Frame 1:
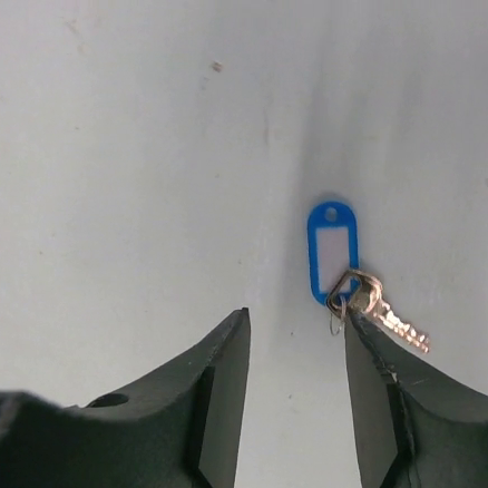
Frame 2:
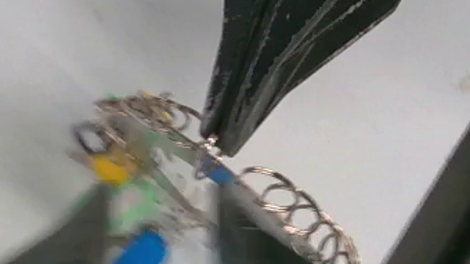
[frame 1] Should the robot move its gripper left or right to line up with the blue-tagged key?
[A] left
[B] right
B
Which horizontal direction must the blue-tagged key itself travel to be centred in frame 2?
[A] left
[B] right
B
